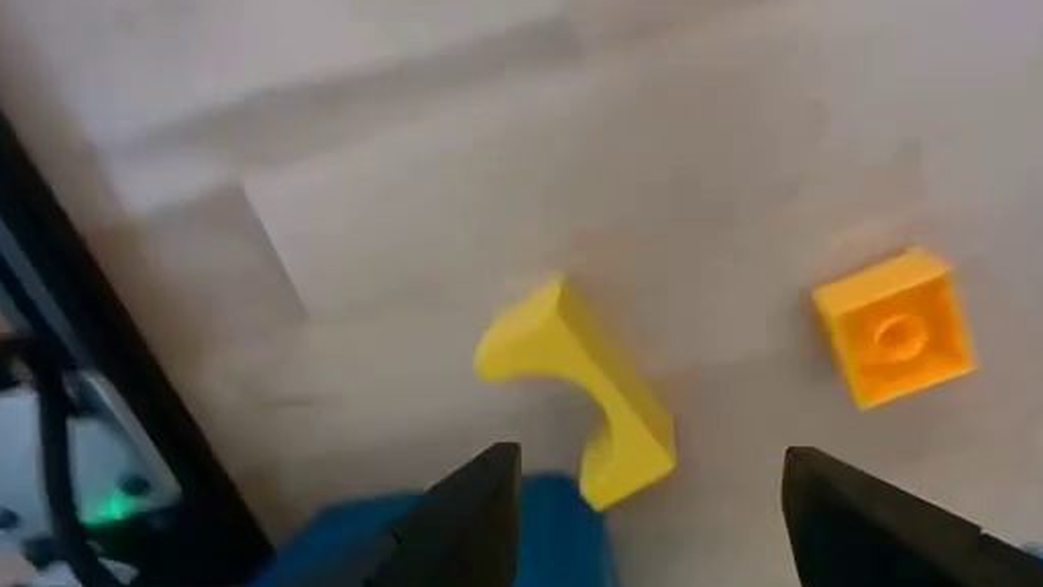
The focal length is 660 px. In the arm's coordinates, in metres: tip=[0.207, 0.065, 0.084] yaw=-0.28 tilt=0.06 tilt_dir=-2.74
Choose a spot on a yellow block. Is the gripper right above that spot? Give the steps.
Yellow block: at (544, 339)
Going straight down, the gripper lands at: (626, 301)
Gap right in the picture: about -0.022 m
Gap up in the picture: about -0.002 m
Picture right, in the arm's axes = (cos(yaw), sin(yaw)) = (cos(-0.28), sin(-0.28)) = (0.961, -0.276)
Picture up, in the arm's axes = (-sin(yaw), cos(yaw)) = (0.276, 0.961)
Move = gap right * picture right + gap up * picture up = -0.022 * (0.961, -0.276) + (-0.002) * (0.276, 0.961) = (-0.022, 0.004) m
Goal = tip + move = (0.207, 0.065) + (-0.022, 0.004) = (0.185, 0.069) m
Distance to move = sqrt((-0.022)^2 + 0.004^2) = 0.022 m
Lined up (within 0.02 m)? 0.022 >= 0.02, so no
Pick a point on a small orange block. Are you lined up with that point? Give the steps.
Small orange block: at (889, 308)
Going straight down, the gripper lands at: (626, 301)
Gap right in the picture: about 0.070 m
Gap up in the picture: about 0.006 m
Picture right, in the arm's axes = (cos(yaw), sin(yaw)) = (cos(-0.28), sin(-0.28)) = (0.961, -0.276)
Picture up, in the arm's axes = (-sin(yaw), cos(yaw)) = (0.276, 0.961)
Move = gap right * picture right + gap up * picture up = 0.070 * (0.961, -0.276) + 0.006 * (0.276, 0.961) = (0.069, -0.014) m
Goal = tip + move = (0.207, 0.065) + (0.069, -0.014) = (0.276, 0.051) m
Distance to move = sqrt(0.069^2 + (-0.014)^2) = 0.070 m
Lined up (within 0.02 m)? 0.070 >= 0.02, so no
